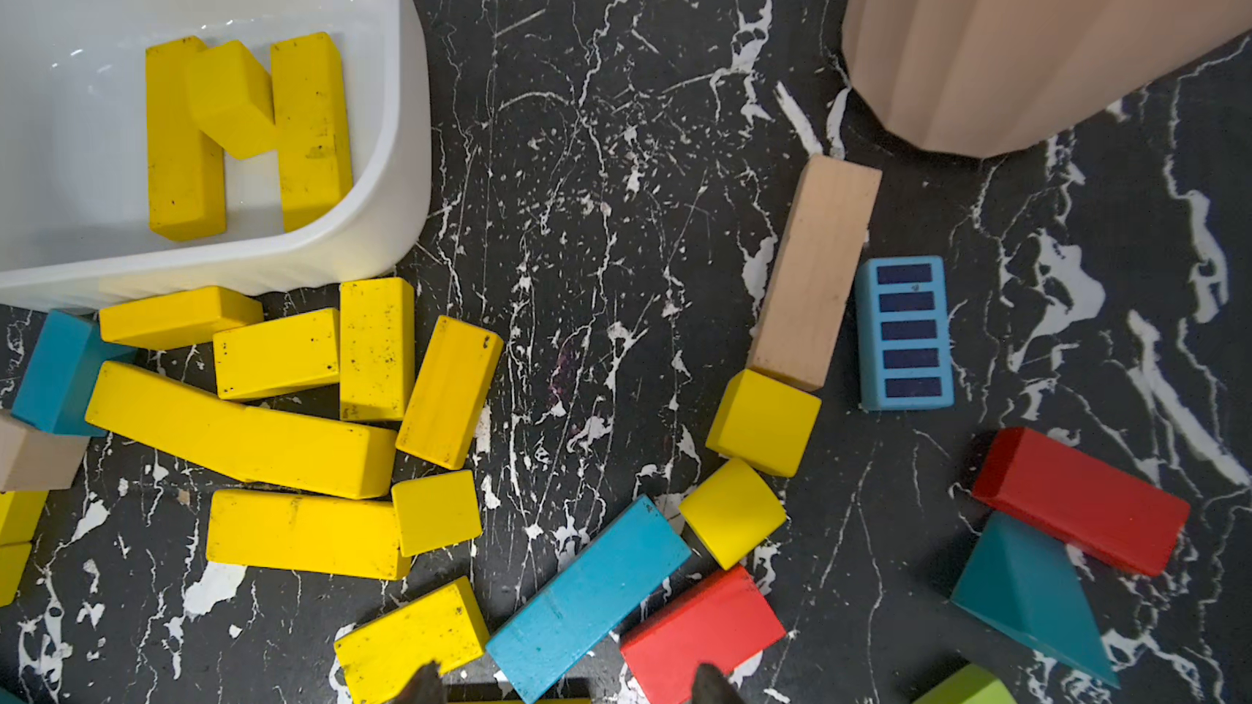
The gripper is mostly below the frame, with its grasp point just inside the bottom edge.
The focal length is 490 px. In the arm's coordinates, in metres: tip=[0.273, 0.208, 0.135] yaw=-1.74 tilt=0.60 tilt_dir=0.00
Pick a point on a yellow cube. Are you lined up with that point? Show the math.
Yellow cube: at (763, 423)
Spot straight below the gripper: (602, 578)
Gap right in the image ≈ 0.061 m
Gap up in the image ≈ 0.058 m
Image right, in the arm's axes = (cos(yaw), sin(yaw)) = (cos(-1.74), sin(-1.74)) = (-0.168, -0.986)
Image up, in the arm's axes = (-sin(yaw), cos(yaw)) = (0.986, -0.168)
Move = gap right · image right + gap up · image up = 0.061 · (-0.168, -0.986) + 0.058 · (0.986, -0.168) = (0.047, -0.070) m
Goal = tip + move = (0.273, 0.208) + (0.047, -0.070) = (0.320, 0.138) m
Distance to move = √(0.047² + (-0.070)²) = 0.084 m
Lined up (within 0.02 m)? 0.084 ≥ 0.02, so no
